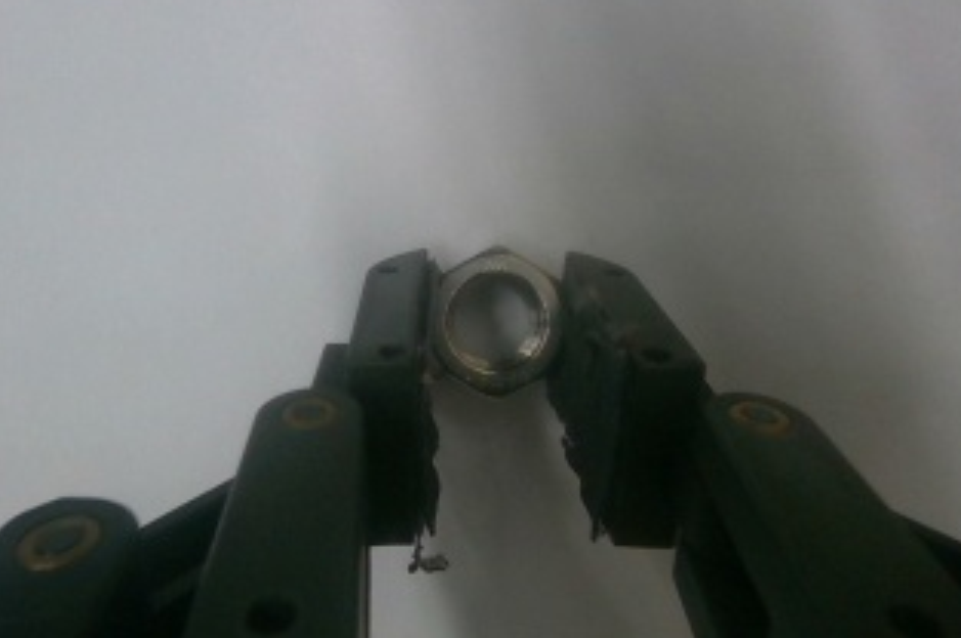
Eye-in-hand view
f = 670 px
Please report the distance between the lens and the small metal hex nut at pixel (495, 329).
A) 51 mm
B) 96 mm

B) 96 mm

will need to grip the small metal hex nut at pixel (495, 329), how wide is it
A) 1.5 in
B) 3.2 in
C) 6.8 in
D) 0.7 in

D) 0.7 in

